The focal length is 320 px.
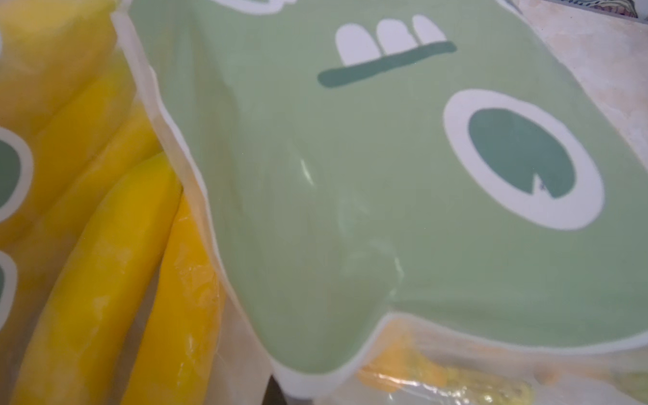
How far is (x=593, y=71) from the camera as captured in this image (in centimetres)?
34.8

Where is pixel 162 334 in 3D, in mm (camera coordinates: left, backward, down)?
(70, -132, 53)

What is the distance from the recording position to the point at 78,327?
0.391 feet

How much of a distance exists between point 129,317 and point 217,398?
0.060m

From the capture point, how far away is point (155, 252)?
13.9cm

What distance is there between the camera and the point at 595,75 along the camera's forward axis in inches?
13.61

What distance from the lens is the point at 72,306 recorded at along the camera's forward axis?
0.121m

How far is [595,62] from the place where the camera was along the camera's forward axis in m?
0.354

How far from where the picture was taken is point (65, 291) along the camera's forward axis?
0.122 metres

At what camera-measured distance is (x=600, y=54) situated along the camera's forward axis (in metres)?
0.362

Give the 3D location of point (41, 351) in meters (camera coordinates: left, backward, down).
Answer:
(0.110, -0.113, 0.054)

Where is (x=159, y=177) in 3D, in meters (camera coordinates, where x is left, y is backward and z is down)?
(0.078, -0.144, -0.011)

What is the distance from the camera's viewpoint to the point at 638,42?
38.6 centimetres

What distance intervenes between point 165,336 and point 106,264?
0.125 ft
